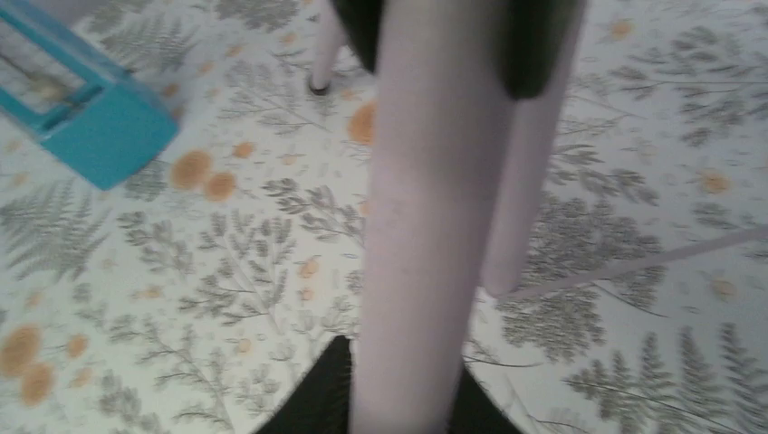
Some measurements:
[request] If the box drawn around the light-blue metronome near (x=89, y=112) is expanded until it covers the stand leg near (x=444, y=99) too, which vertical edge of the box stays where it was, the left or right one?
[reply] left
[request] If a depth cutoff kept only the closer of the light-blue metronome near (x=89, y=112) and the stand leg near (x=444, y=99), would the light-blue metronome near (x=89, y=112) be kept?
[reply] no
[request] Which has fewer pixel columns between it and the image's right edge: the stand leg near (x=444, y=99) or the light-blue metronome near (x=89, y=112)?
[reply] the stand leg
